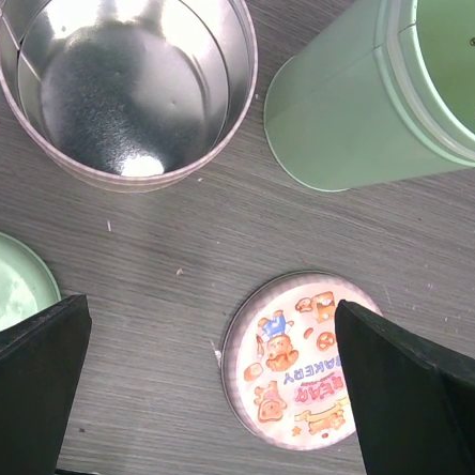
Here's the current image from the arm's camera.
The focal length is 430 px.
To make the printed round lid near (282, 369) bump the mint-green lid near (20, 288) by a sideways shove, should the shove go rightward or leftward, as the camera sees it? leftward
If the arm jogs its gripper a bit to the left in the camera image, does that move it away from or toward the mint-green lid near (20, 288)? toward
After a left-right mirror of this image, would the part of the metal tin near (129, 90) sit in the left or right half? right
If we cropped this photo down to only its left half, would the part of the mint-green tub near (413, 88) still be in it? no
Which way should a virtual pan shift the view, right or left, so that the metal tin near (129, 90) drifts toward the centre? left
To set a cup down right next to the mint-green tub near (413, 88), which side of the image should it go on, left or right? right
